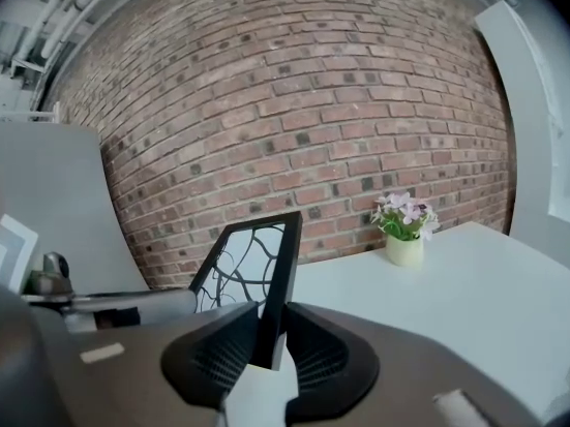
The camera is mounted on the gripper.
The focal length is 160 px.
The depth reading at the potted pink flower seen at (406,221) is 33cm.
